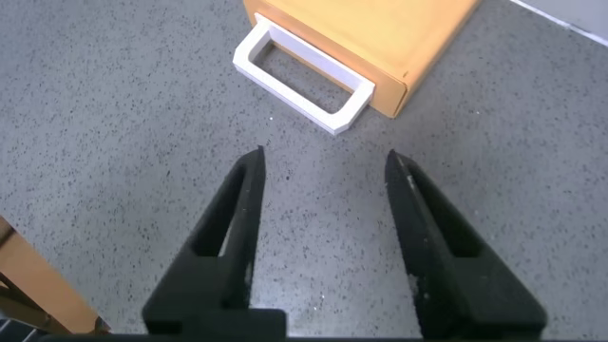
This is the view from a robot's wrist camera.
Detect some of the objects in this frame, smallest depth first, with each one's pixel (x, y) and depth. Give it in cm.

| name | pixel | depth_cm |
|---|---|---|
| orange box | [392, 44] | 27.4 |
| brown cardboard box | [39, 294] | 37.9 |

